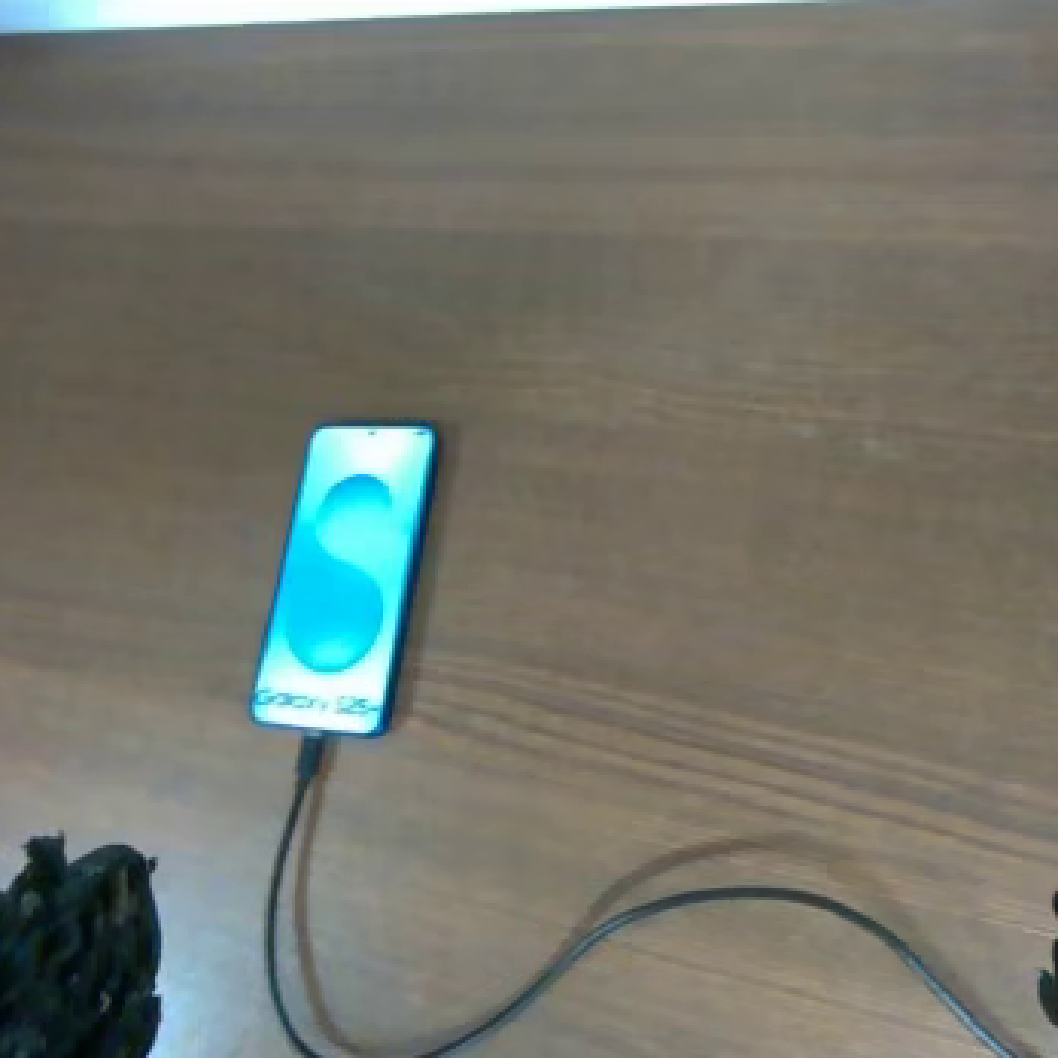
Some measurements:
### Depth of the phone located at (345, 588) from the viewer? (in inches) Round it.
19in

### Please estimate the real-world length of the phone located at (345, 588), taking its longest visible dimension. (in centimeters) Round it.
16cm

